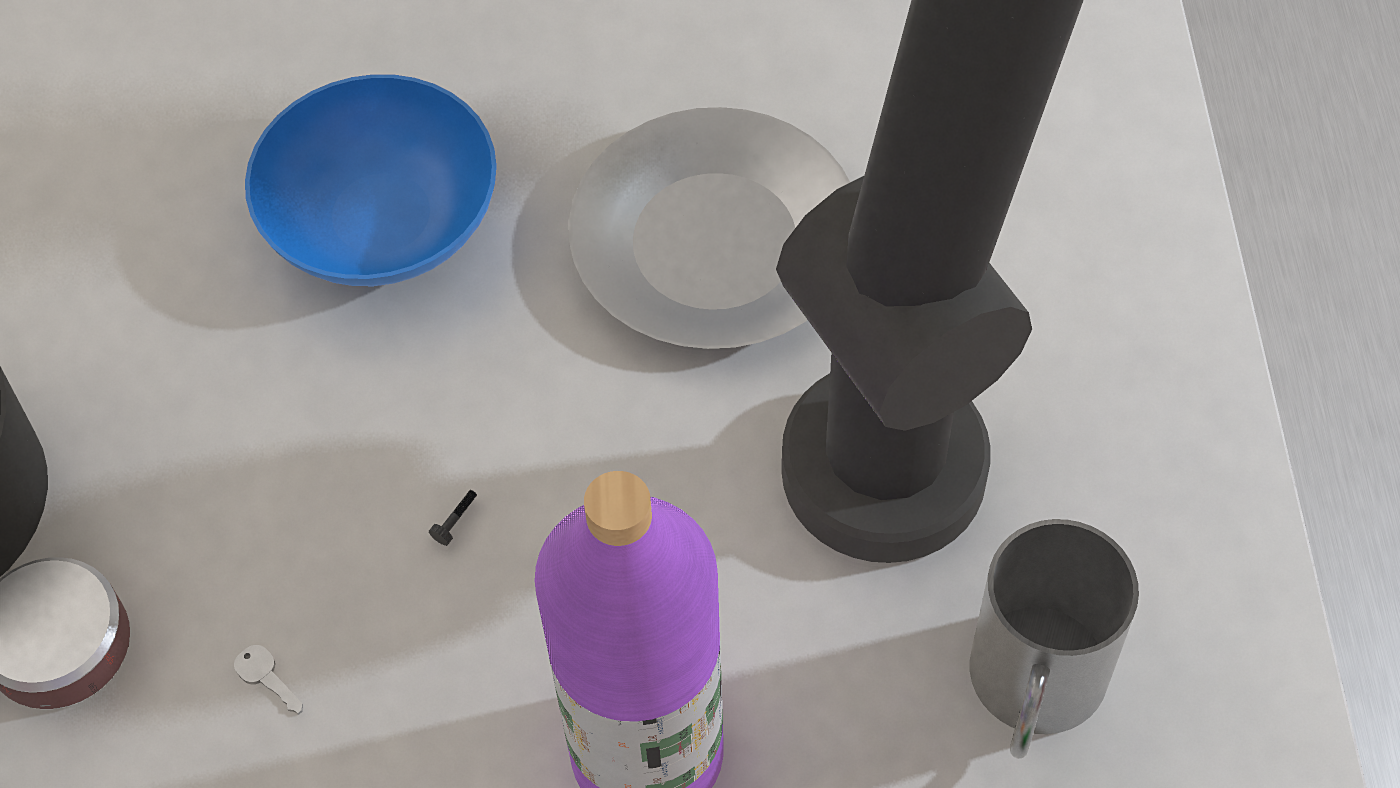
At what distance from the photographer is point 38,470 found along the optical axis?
1.31 metres

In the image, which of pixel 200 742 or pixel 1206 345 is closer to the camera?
pixel 200 742

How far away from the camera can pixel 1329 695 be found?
1244 millimetres

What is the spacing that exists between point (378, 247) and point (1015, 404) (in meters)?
0.42

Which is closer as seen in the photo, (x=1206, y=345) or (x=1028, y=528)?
(x=1028, y=528)

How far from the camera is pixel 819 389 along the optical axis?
131.4cm

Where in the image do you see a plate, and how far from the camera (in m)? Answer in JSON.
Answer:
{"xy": [699, 224], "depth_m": 1.414}

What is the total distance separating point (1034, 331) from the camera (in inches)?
54.03

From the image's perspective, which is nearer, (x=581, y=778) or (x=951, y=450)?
(x=581, y=778)

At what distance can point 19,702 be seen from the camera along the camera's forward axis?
1251 millimetres

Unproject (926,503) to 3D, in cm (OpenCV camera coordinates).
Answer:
(13.4, 6.5, 127.3)

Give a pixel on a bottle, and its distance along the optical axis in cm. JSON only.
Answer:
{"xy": [634, 639], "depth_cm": 100.8}

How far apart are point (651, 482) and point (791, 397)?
10.5 cm

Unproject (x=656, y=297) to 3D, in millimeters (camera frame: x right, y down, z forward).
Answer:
(-28, -62, 1384)

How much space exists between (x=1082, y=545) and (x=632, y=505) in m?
0.33

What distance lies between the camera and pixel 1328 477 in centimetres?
206.3

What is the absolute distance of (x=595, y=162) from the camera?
1.42 metres

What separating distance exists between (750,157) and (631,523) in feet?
1.71

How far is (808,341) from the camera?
137.2 cm
